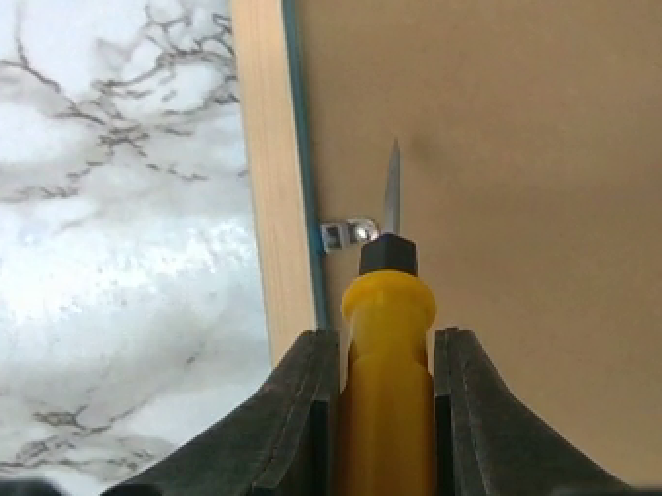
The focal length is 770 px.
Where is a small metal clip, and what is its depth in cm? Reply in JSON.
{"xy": [344, 231], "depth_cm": 21.8}
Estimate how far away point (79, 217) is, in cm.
23.3
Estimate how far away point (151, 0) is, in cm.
22.3
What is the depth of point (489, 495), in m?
0.070
